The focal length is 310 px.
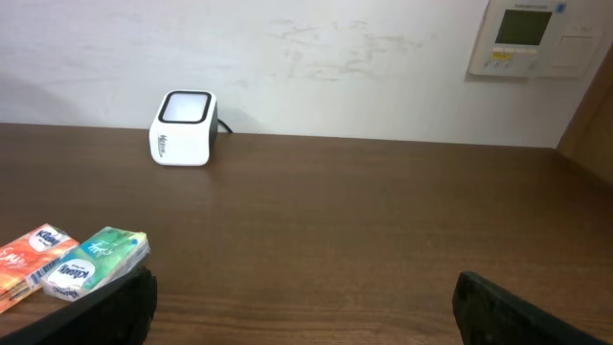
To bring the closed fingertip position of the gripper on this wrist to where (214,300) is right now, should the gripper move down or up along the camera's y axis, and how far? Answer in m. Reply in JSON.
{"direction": "down", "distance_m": 0.083}

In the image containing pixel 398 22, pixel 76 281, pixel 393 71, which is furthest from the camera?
pixel 393 71

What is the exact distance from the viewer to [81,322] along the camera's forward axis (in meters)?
0.065

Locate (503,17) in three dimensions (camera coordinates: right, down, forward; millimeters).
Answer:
(330, -254, 508)

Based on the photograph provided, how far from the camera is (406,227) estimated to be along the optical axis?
0.394m

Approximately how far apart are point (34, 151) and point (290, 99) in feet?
1.449

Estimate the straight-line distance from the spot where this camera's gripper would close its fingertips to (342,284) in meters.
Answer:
0.231

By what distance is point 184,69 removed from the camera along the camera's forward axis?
0.567m

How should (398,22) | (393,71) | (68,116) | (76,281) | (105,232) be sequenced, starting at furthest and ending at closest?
(68,116) > (393,71) > (398,22) > (105,232) > (76,281)

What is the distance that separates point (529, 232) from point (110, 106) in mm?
728

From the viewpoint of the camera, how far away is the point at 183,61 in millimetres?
561

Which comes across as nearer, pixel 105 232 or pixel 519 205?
pixel 105 232

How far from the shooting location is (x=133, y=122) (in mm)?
616

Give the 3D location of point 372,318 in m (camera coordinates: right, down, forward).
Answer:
(0.061, 0.132, 0.276)

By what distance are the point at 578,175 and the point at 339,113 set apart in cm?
44.1

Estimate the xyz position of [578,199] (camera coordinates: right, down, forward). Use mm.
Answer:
(428, 44, 480)

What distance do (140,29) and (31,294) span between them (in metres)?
0.441

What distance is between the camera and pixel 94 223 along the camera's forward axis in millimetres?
365

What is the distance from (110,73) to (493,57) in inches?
27.27

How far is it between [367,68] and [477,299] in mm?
536

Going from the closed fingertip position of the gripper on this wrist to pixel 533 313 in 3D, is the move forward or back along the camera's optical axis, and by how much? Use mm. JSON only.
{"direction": "back", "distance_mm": 29}

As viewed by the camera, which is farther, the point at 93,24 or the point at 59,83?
the point at 59,83

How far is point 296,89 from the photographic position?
0.586 meters

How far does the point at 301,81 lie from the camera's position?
22.79 inches

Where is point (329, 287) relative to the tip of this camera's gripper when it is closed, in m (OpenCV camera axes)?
(0.025, 0.079, 0.210)

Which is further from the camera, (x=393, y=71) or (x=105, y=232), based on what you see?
(x=393, y=71)

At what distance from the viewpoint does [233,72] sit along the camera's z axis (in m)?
0.570
